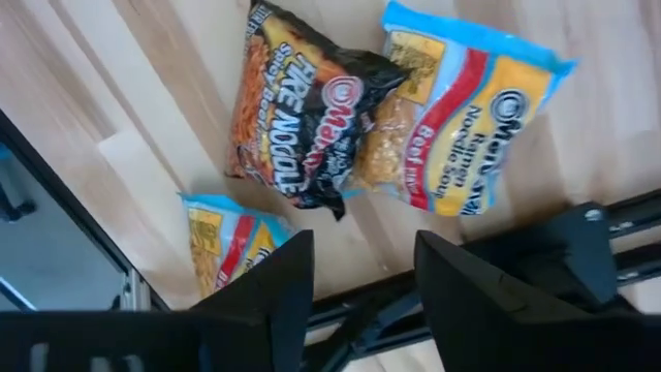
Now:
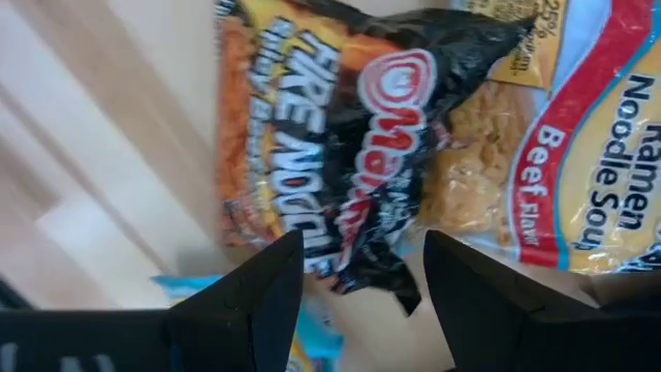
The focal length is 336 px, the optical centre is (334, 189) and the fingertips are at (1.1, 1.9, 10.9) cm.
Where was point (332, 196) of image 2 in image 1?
[302, 148]
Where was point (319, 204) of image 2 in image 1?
[294, 152]
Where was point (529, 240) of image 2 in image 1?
[412, 190]
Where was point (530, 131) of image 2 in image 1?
[415, 127]
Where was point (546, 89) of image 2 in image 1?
[424, 105]
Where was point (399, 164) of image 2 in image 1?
[338, 135]
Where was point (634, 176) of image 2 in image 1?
[464, 159]
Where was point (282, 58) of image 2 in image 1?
[283, 67]
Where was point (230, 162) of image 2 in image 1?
[246, 122]
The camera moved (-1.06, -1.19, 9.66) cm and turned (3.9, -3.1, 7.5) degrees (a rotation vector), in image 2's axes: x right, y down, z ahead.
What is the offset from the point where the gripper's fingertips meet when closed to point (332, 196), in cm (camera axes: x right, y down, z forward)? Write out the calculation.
In image 1: (302, 148)
Lens distortion: small
Without the rotation = (302, 148) rotated by (-3.9, 3.1, -7.5) degrees = (317, 174)
Disparity in y = 174 - 196 = -22 px
Pixels from centre = 174 - 189 = -15 px
Depth = (focal length · move down - pixels from centre · move ahead) / disparity = (336 · (-1.19) - (-15) · 9.66) / (-22) = (-399.84 - (-144.9)) / (-22) = -254.94 / (-22) = 11.6 cm
Right of the camera = (x - centre x) · depth / focal length = (332 - 334) · 11.6 / 336 = -0.1 cm
Down from the camera = (y - centre y) · depth / focal length = (196 - 189) · 11.6 / 336 = 0.2 cm
Offset = (right, down, depth) - fingertips = (-0.1, 0.2, 11.6) - (1.1, 1.9, 10.9) = (-1.2, -1.7, 0.7) cm
Is that point where the fingertips would close? maybe
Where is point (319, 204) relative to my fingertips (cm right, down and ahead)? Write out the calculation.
In image 1: (294, 152)
Lens distortion: small
Without the rotation = (294, 152) rotated by (-3.9, 3.1, -7.5) degrees = (309, 179)
Disparity in y = 179 - 204 = -25 px
Pixels from centre = 179 - 189 = -10 px
Depth = (focal length · move down - pixels from centre · move ahead) / disparity = (336 · (-1.19) - (-10) · 9.66) / (-25) = (-399.84 - (-96.6)) / (-25) = -303.24 / (-25) = 12.1 cm
Right of the camera = (x - centre x) · depth / focal length = (319 - 334) · 12.1 / 336 = -0.5 cm
Down from the camera = (y - centre y) · depth / focal length = (204 - 189) · 12.1 / 336 = 0.5 cm
Offset = (right, down, depth) - fingertips = (-0.5, 0.5, 12.1) - (1.1, 1.9, 10.9) = (-1.6, -1.4, 1.2) cm
Is that point where the fingertips would close? no
